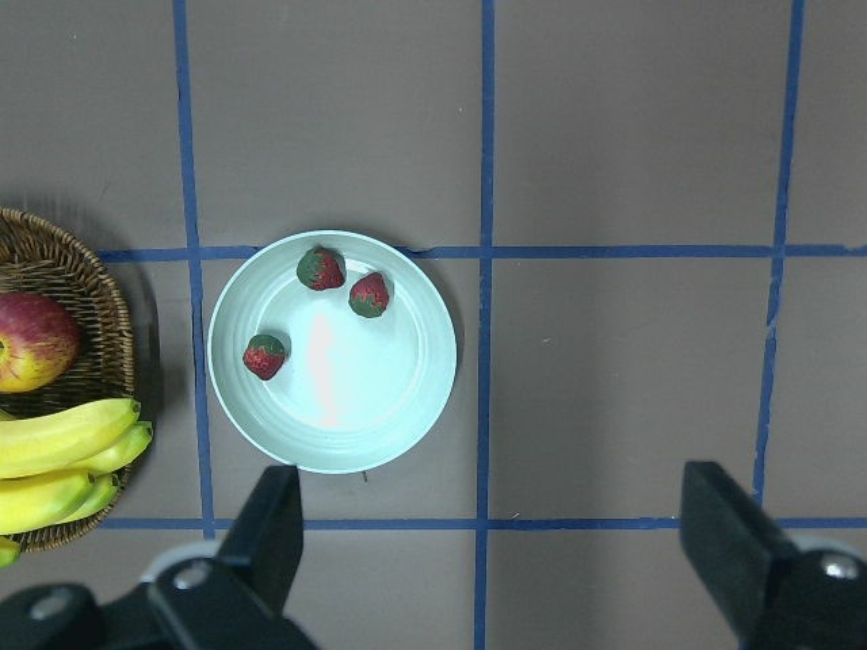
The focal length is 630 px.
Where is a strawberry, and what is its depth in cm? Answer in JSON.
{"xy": [369, 294], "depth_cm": 49.2}
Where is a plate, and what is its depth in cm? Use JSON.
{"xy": [359, 392], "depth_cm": 52.8}
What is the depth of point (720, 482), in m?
0.130
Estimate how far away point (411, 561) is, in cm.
55.8
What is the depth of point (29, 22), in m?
0.486
